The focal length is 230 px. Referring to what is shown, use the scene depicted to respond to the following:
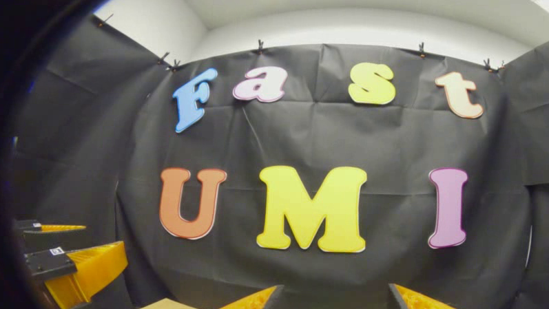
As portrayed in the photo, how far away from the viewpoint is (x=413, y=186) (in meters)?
0.62

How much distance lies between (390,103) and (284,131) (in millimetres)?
445

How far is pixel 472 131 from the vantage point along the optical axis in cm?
62.1

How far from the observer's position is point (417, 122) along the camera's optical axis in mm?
722

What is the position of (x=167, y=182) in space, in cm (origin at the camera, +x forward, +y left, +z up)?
(84.9, 46.0, -10.8)

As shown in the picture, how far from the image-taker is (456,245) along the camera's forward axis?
0.48 m

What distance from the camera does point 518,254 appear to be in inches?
13.41

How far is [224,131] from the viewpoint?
883 millimetres

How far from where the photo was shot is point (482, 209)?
48.9 centimetres

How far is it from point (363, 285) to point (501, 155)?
805mm

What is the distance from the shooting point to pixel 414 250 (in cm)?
52.1

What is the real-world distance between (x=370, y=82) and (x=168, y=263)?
118.5 centimetres

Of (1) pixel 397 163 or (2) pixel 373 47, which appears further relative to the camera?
(2) pixel 373 47

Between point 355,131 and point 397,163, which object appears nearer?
point 397,163

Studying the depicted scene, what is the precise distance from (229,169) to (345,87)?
594mm

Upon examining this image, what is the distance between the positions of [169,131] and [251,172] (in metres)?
0.51

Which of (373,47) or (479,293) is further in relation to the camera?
(373,47)

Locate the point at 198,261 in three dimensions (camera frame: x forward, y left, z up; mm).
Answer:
(694, 309, -414)

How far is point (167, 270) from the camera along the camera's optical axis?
0.71 meters

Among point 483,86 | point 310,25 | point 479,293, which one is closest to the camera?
point 479,293

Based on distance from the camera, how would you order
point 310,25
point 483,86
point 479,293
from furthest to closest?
point 310,25 → point 483,86 → point 479,293

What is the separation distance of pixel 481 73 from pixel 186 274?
177.3cm

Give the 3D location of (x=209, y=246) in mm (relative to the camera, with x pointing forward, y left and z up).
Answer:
(707, 250, -349)
